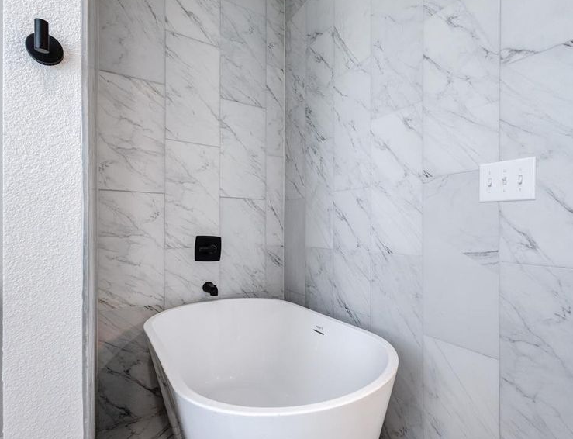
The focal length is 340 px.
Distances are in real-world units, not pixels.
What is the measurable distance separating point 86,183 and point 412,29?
1.30 meters

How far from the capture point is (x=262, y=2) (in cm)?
215

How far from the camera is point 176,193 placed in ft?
6.15

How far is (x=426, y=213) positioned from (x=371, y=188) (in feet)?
1.03

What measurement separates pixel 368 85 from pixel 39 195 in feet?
4.42

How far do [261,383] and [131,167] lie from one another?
1.32 meters

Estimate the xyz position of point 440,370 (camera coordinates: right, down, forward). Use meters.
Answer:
(0.55, 0.54, 1.22)

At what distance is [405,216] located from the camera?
1.36 m

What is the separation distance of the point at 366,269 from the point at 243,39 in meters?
1.59

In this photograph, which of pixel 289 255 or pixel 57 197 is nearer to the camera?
pixel 57 197

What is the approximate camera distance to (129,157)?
1.74 m

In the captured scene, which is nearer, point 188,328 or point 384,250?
point 384,250

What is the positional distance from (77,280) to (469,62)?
4.35 ft

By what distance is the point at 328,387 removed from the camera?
150 cm

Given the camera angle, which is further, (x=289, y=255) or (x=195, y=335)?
(x=289, y=255)

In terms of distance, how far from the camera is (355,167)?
63.9 inches

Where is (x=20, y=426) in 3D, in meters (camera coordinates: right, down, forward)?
(-0.56, 0.43, 0.72)

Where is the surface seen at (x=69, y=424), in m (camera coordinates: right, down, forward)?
(-0.49, 0.46, 0.77)

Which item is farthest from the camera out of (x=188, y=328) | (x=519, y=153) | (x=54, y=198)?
(x=188, y=328)

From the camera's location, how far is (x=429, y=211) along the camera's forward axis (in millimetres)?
1265

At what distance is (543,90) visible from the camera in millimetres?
935

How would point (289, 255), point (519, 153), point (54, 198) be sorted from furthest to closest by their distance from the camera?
point (289, 255) > point (519, 153) > point (54, 198)

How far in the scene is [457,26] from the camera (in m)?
1.17
